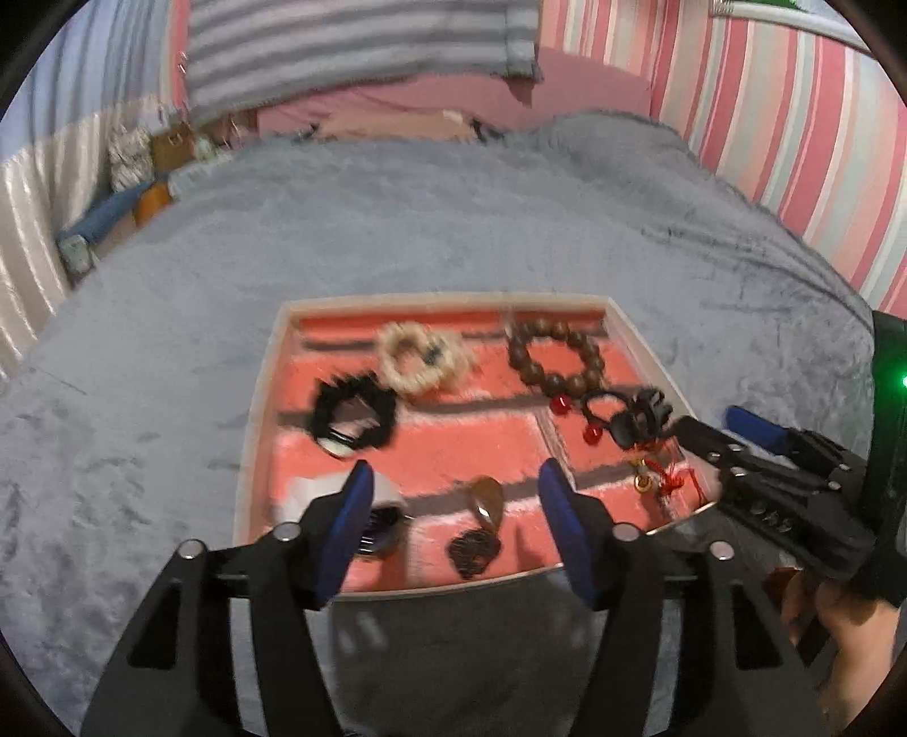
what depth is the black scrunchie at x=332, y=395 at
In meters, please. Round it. 0.24 m
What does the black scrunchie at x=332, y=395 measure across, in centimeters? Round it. 6 cm
